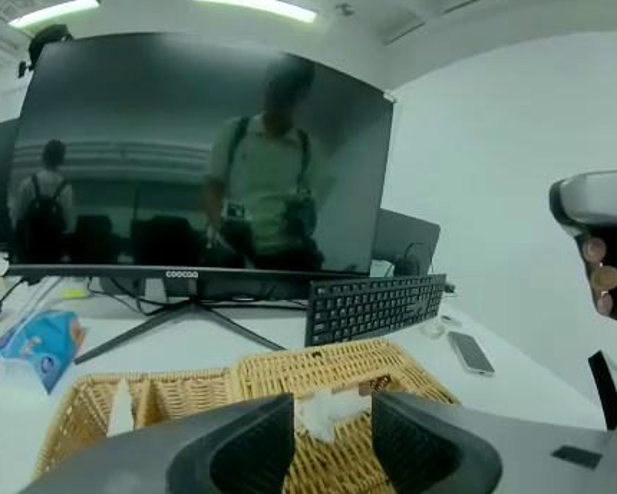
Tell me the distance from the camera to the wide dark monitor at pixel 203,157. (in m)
0.279 m
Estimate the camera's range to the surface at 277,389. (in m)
0.138 m
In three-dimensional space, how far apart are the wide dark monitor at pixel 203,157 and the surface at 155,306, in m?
0.285 m
